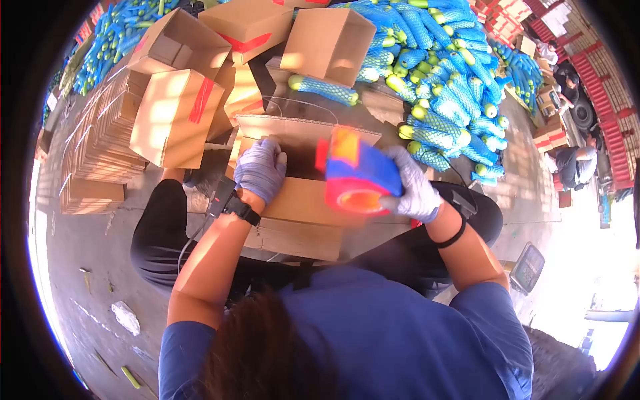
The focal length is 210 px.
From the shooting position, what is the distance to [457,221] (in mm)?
322

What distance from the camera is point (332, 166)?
0.811 ft

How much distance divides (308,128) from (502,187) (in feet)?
4.091

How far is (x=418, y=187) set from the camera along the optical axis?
29.9 centimetres

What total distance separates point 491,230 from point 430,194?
0.255 m

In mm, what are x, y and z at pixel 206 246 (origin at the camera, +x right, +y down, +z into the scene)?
(-219, 70, 284)

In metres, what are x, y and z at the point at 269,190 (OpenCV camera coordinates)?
(-0.121, -0.023, 0.347)

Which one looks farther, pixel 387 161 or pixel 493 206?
pixel 493 206

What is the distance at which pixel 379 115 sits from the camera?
0.848m

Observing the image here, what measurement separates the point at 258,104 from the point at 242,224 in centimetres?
54.6

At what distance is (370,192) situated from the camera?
0.963 ft

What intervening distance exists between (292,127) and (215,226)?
0.748 ft

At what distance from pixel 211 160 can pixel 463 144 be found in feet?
3.577

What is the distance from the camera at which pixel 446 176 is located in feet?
2.909

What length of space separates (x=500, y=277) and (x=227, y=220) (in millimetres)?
509

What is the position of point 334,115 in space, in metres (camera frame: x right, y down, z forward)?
(-0.015, -0.371, 0.804)

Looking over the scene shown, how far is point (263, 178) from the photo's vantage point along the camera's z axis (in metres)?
0.340

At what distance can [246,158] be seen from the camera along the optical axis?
348 mm

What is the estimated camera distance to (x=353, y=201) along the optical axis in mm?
318
